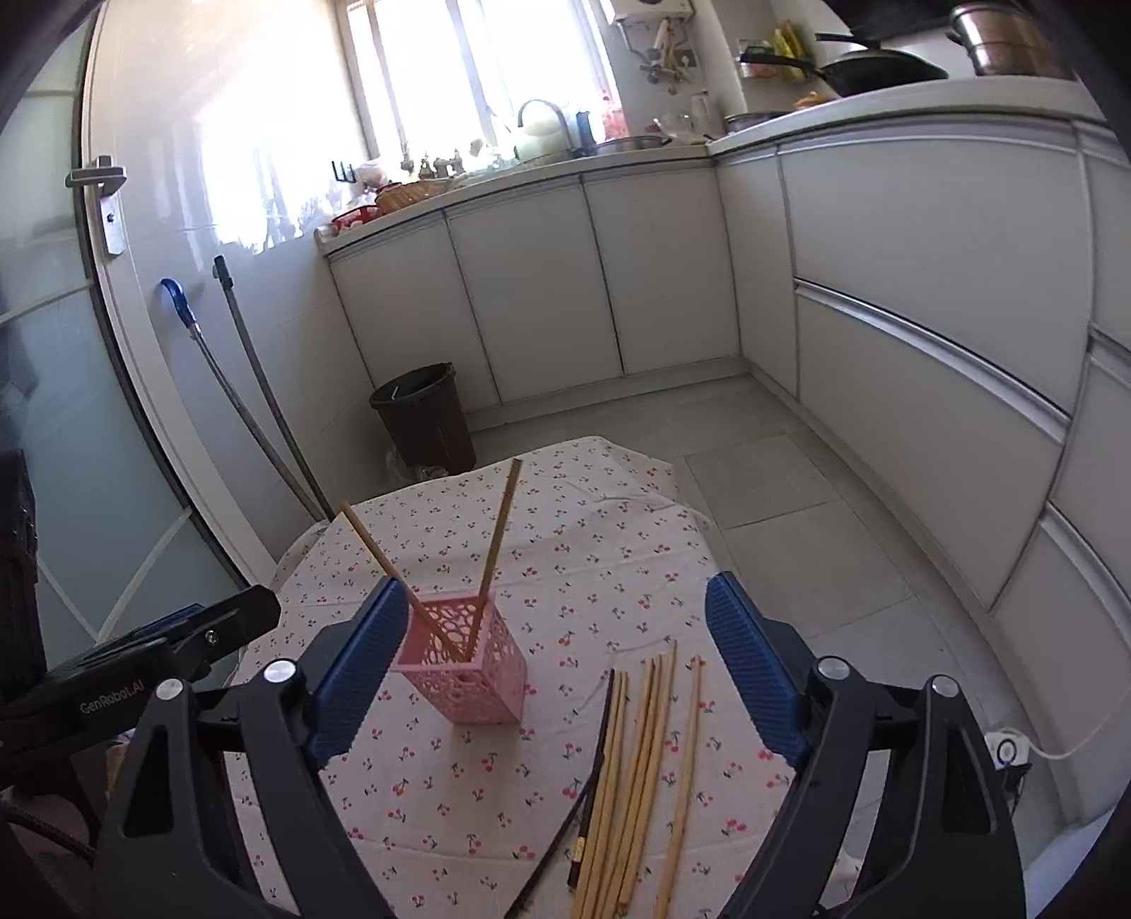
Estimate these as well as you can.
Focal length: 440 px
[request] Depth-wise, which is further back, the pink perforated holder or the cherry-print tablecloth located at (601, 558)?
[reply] the cherry-print tablecloth
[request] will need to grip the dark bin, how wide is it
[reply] ~22.0 cm
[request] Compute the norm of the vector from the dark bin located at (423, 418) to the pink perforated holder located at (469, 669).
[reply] ~91.6 cm
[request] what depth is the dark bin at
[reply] ~109.9 cm
